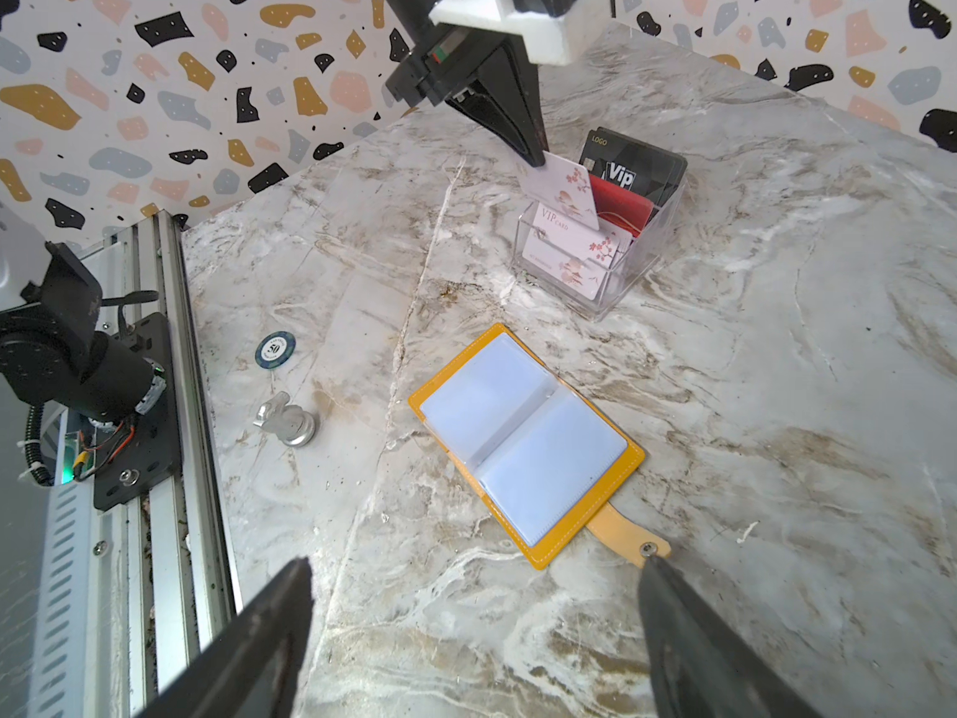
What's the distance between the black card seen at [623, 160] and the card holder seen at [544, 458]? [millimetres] 249mm
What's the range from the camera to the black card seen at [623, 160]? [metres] 0.366m
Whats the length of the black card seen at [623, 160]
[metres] 0.091m
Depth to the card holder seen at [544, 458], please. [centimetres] 29.5cm
